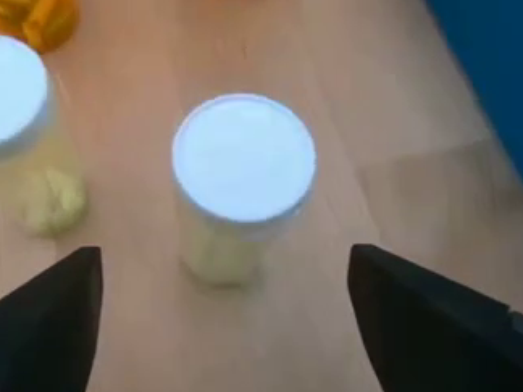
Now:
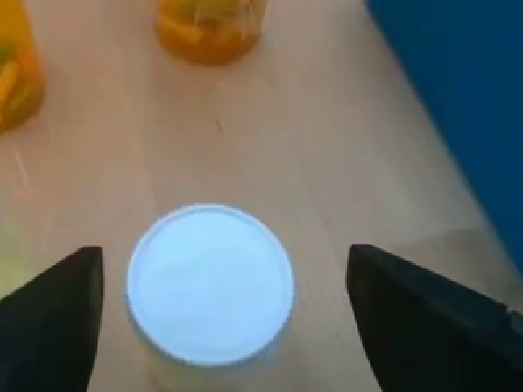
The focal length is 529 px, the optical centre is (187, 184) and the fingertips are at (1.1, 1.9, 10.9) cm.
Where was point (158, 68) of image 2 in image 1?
out of view
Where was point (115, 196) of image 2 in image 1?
[148, 113]
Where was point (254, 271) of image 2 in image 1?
[281, 148]
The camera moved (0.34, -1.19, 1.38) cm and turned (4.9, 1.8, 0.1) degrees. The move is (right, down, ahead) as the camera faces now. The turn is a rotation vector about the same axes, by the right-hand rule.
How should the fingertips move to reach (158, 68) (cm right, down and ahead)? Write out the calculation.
Same point in image 1: out of view, so can't triangulate
Depth by eye: about 18.1 cm
Right of the camera = (x - centre x) * depth / focal length = (158 - 187) * 18.1 / 529 = -1.0 cm
Down from the camera = (y - centre y) * depth / focal length = (68 - 184) * 18.1 / 529 = -4.0 cm
Offset = (right, down, depth) - fingertips = (-1.0, -4.0, 18.1) - (1.1, 1.9, 10.9) = (-2.1, -5.9, 7.2) cm
Between the fingers? no
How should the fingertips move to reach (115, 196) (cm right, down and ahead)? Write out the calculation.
Same point in image 1: (148, 113)
Lens distortion: small
Without the rotation = (148, 113) rotated by (-4.9, -1.8, -0.1) degrees = (132, 159)
Parallax in y = 159 - 196 = -37 px
Pixels from centre = 159 - 184 = -25 px
Depth = (focal length * move down - pixels from centre * move ahead) / parallax = (529 * (-1.19) - (-25) * 1.38) / (-37) = (-629.51 - (-34.5)) / (-37) = -595.01 / (-37) = 16.1 cm
Right of the camera = (x - centre x) * depth / focal length = (115 - 187) * 16.1 / 529 = -2.2 cm
Down from the camera = (y - centre y) * depth / focal length = (196 - 184) * 16.1 / 529 = 0.4 cm
Offset = (right, down, depth) - fingertips = (-2.2, 0.4, 16.1) - (1.1, 1.9, 10.9) = (-3.3, -1.5, 5.2) cm
Between the fingers? no
